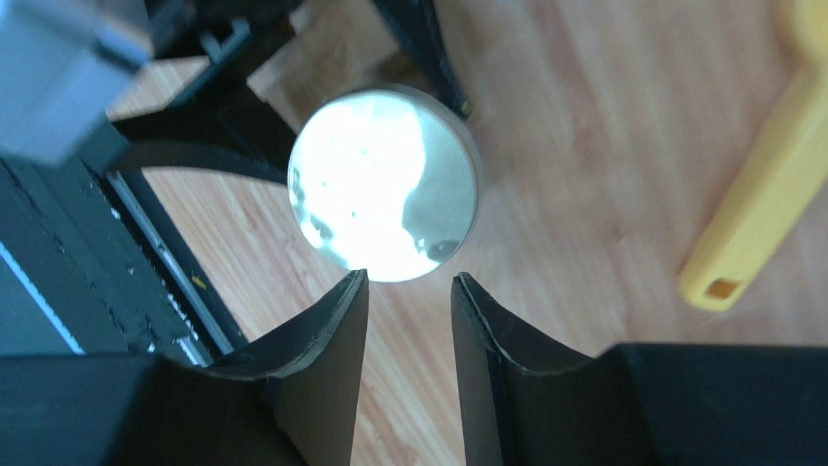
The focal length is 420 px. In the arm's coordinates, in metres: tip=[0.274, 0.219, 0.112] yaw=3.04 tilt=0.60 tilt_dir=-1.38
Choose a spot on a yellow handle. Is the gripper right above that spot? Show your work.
Yellow handle: pixel (768, 195)
Going straight down, the gripper lands at: (421, 250)
Offset right in the image: about 0.140 m
Offset up in the image: about 0.022 m
Image right, in the arm's axes = (cos(yaw), sin(yaw)) = (cos(3.04), sin(3.04)) = (-0.995, 0.101)
Image up, in the arm's axes = (-sin(yaw), cos(yaw)) = (-0.101, -0.995)
Move = offset right * image right + offset up * image up = 0.140 * (-0.995, 0.101) + 0.022 * (-0.101, -0.995) = (-0.142, -0.008) m
Goal = tip + move = (0.274, 0.219) + (-0.142, -0.008) = (0.132, 0.211) m
Distance to move = sqrt((-0.142)^2 + (-0.008)^2) = 0.142 m
Lined up (within 0.02 m)? 0.142 >= 0.02, so no
